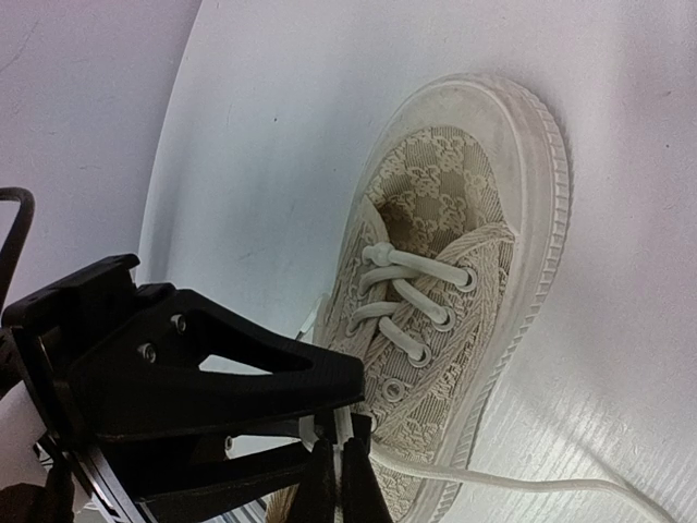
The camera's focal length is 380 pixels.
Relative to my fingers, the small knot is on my right.
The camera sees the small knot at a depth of 14.6 cm.
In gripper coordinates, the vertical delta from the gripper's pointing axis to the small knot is 2.6 cm up.
